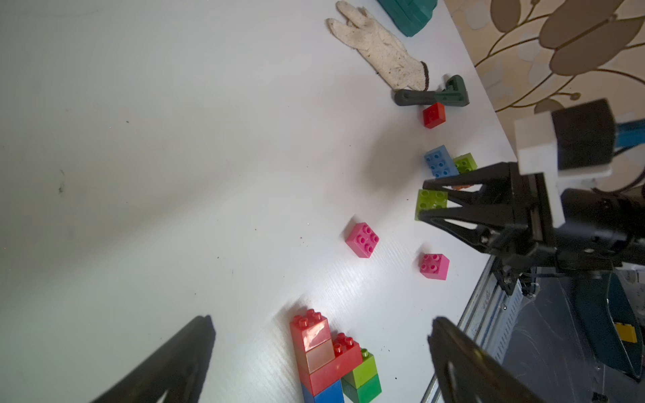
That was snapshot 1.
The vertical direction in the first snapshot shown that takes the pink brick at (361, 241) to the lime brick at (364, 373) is down.
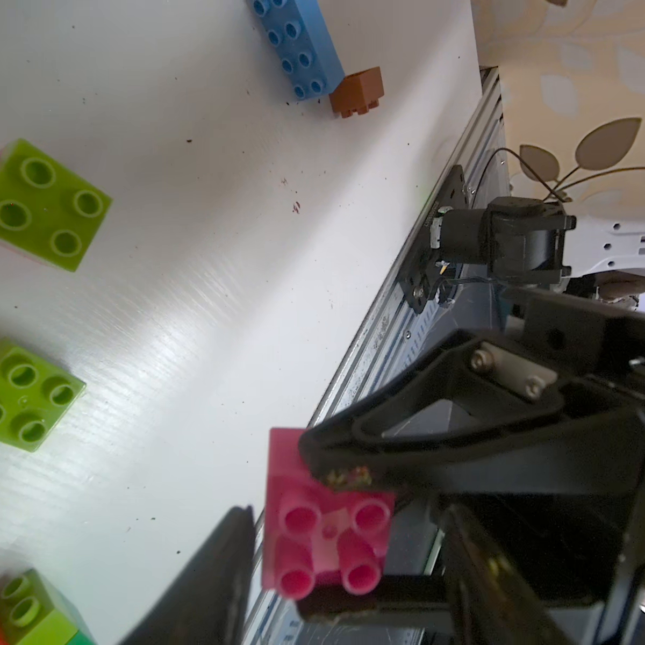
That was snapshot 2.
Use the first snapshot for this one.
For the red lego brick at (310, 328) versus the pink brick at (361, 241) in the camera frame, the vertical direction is down.
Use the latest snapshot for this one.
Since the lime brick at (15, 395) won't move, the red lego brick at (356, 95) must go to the left in the image to meet it.
